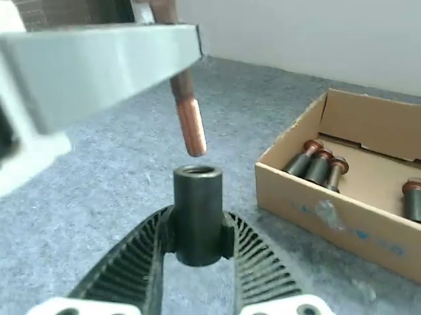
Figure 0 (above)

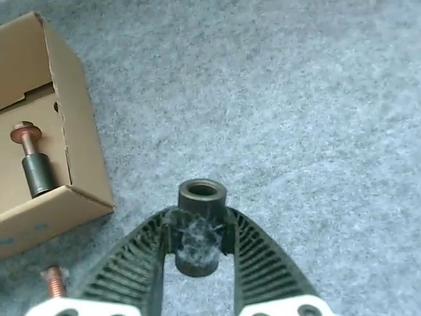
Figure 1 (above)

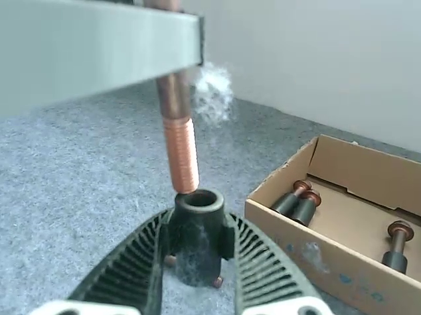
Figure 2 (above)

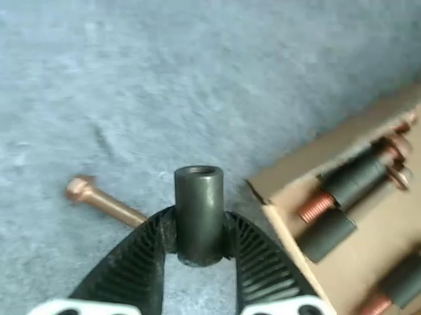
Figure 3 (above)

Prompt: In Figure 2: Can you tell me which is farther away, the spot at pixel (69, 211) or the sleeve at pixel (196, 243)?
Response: The spot at pixel (69, 211) lies farther out.

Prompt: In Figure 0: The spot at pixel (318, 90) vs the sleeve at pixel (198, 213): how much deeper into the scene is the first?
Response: The spot at pixel (318, 90) is farther by 338 millimeters.

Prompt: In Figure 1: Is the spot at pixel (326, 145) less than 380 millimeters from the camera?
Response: Yes

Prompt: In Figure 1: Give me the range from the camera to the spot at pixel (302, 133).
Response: Estimated at 202 millimeters.

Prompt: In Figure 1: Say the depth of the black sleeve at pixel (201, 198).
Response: About 106 millimeters.

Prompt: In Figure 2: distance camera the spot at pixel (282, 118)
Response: The camera is 509 millimeters from the spot at pixel (282, 118).

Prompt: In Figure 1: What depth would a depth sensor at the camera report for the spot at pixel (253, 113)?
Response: 216 millimeters or so.

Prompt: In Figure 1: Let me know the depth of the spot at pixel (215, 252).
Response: I'd estimate 115 millimeters.

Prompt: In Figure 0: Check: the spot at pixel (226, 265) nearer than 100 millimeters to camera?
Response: No

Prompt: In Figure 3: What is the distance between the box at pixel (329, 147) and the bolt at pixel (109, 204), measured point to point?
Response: Somewhere around 124 millimeters.

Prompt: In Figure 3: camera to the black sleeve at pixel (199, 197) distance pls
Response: 103 millimeters from the camera.

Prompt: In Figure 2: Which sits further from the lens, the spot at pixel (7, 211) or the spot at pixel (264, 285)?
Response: I'd go with the spot at pixel (7, 211).

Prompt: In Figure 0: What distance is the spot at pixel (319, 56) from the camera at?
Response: Roughly 466 millimeters.

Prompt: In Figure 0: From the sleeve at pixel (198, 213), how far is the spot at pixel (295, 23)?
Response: Looks like 442 millimeters.

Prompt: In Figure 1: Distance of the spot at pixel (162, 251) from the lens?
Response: The spot at pixel (162, 251) sits about 102 millimeters away.

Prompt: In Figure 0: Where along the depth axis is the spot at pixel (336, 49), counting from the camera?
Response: Around 445 millimeters.

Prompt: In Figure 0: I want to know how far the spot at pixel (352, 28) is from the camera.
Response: The camera is 414 millimeters from the spot at pixel (352, 28).

